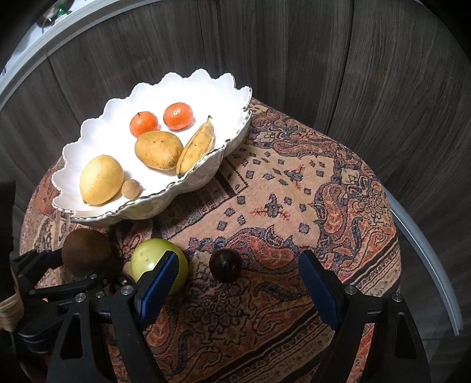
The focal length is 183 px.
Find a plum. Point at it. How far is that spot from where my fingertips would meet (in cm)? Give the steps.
Where the fingertips would meet: pixel (239, 252), depth: about 12.9 cm
Plum: pixel (225, 265), depth: about 13.0 cm
Forward = object depth - fingertip depth = 13.0 - 12.9 = 0.1 cm
Right of the fingertips: about -1.0 cm
Down from the fingertips: about 1.0 cm
Total distance = sqrt(forward^2 + right^2 + down^2) = sqrt(0.1^2 + (-1.0)^2 + 1.0^2) = 1.4 cm
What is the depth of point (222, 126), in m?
0.217
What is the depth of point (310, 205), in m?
0.174
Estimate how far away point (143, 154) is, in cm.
18.6
